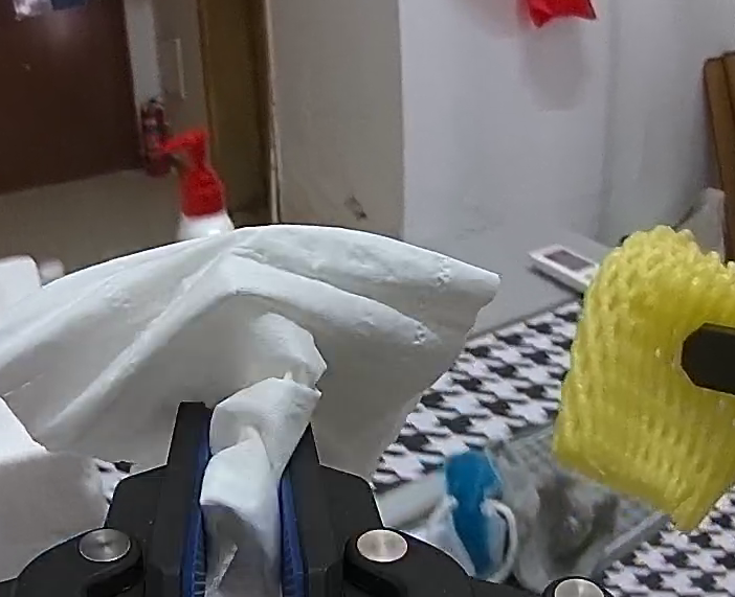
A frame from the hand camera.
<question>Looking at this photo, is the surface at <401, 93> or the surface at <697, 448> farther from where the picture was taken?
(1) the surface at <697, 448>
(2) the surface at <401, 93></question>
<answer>2</answer>
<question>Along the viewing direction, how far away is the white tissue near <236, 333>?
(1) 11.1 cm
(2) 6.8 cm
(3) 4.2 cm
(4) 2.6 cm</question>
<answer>1</answer>
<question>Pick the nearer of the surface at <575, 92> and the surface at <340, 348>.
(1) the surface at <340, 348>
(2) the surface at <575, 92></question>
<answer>1</answer>
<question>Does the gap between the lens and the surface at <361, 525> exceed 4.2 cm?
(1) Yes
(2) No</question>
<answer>1</answer>
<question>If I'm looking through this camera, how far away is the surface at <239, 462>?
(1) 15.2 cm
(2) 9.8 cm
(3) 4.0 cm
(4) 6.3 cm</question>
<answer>2</answer>
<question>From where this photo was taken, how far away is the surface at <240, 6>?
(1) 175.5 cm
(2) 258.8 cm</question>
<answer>2</answer>
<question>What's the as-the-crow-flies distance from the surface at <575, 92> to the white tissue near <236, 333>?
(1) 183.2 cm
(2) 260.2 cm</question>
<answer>1</answer>
